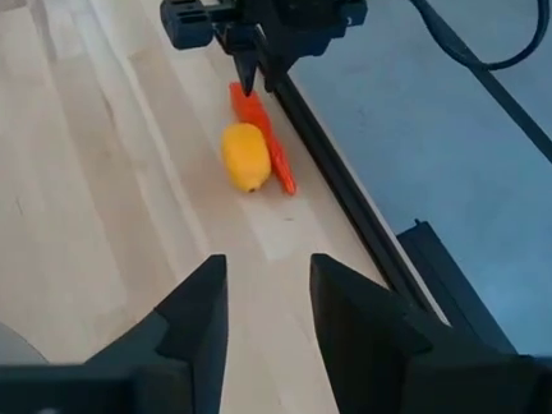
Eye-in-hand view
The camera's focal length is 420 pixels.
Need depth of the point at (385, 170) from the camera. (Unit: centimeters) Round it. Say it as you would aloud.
one hundred forty-eight centimetres
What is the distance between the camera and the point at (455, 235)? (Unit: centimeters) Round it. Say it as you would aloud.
one hundred forty-two centimetres
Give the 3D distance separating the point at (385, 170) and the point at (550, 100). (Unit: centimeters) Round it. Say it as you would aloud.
seventy-nine centimetres
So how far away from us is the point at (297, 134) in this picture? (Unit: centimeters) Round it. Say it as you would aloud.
forty-nine centimetres
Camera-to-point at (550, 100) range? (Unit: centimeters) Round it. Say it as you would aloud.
one hundred seventy-two centimetres
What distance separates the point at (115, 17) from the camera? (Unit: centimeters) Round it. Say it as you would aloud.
fifty-two centimetres
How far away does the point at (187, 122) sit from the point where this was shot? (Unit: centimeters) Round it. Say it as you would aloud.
forty-eight centimetres
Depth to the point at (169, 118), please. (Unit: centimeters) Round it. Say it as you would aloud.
forty-seven centimetres
